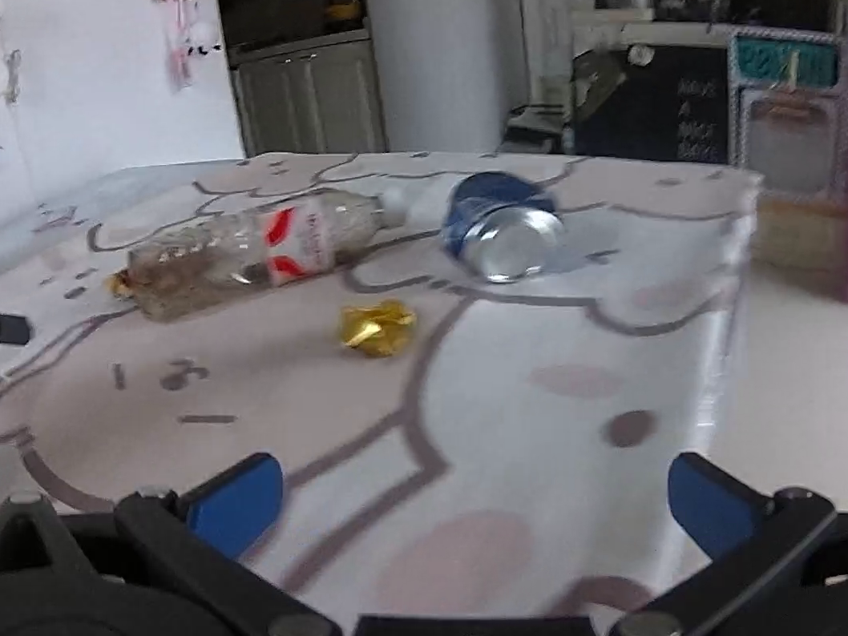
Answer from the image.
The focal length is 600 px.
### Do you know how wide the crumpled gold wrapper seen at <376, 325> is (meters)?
0.045m, roughly.

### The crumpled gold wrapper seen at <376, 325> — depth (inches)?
Maybe 13.7in.

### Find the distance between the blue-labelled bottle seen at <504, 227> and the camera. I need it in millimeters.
It's roughly 383mm from the lens.

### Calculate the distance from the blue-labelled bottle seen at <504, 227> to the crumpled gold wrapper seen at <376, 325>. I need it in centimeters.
roughly 10.4cm

